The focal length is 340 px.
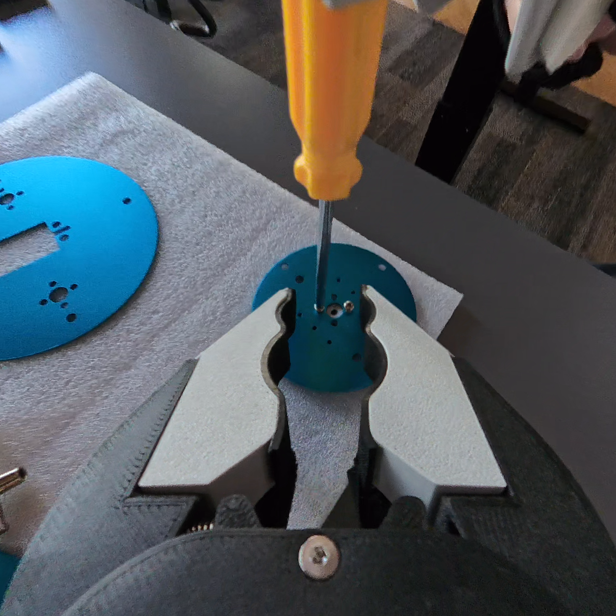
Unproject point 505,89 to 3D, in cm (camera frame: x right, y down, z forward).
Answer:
(81.1, -88.4, 136.8)

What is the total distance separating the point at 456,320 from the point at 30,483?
0.198 meters

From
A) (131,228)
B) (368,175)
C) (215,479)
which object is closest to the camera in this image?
(215,479)

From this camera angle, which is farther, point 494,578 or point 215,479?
point 215,479

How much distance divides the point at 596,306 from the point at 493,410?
15.7 centimetres

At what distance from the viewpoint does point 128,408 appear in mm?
148

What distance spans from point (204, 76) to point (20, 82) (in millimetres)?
116

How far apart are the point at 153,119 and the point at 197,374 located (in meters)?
0.203

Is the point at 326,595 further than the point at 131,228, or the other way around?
the point at 131,228

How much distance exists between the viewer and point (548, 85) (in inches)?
5.93

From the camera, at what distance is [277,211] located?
0.197 metres

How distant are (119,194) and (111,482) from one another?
175 millimetres

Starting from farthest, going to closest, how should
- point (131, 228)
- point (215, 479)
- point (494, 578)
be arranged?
point (131, 228) → point (215, 479) → point (494, 578)

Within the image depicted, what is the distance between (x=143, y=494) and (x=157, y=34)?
327 mm

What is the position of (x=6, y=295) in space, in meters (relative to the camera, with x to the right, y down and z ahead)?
(-0.141, -0.005, 0.170)

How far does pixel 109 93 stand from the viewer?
0.235 metres

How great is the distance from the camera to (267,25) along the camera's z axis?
1.519 metres

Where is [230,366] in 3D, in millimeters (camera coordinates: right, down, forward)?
(-20, 16, 93)

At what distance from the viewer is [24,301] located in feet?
0.552

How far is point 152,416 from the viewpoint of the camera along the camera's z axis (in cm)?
7.9

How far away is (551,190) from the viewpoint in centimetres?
117.8

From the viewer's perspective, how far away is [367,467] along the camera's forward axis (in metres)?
0.074
